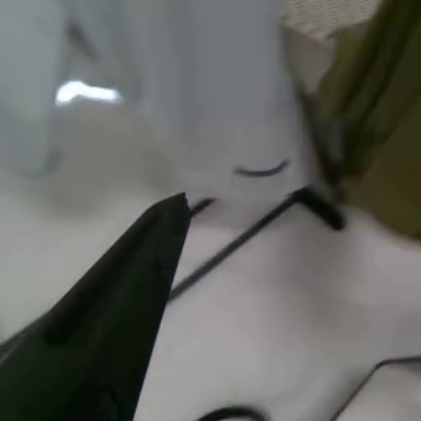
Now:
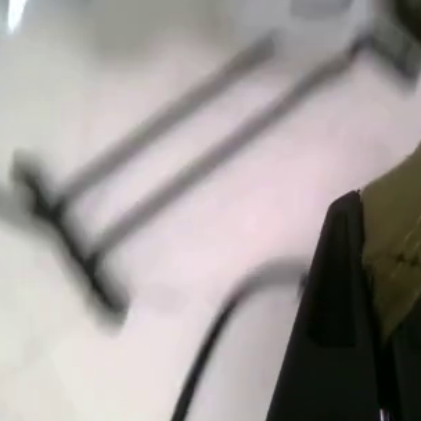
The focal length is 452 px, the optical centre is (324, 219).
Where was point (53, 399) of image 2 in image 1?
out of view
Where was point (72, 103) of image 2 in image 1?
[20, 260]
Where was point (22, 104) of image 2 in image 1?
out of view
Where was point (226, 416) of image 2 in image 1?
out of view
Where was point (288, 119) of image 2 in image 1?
[230, 269]
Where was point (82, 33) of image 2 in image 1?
[35, 194]
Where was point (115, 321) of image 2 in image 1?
out of view
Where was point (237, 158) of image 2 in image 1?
[182, 308]
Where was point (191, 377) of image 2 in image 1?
out of view
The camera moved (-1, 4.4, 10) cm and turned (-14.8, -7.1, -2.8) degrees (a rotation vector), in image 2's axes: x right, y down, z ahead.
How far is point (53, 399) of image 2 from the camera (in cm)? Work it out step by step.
Same point in image 1: out of view, so can't triangulate
Depth ≈ 75.0 cm
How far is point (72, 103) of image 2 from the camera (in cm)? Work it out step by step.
Same point in image 1: (20, 260)
Lens distortion: too large to triangulate
Depth ≈ 95.5 cm
